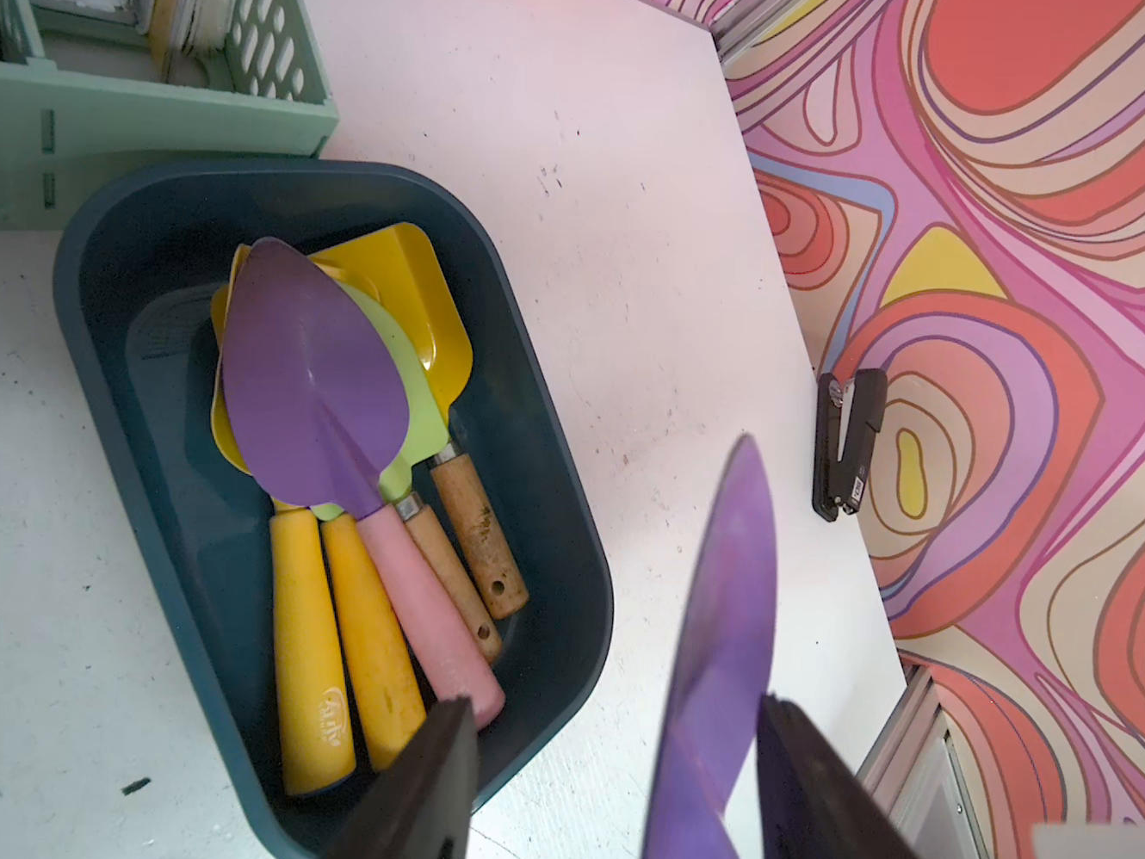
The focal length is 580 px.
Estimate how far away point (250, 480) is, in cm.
25.0
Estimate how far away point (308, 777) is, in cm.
21.9
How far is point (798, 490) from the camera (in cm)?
55.5
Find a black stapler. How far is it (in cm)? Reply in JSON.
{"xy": [848, 444], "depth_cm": 57.7}
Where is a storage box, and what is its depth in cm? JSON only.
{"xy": [79, 274], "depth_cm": 17.4}
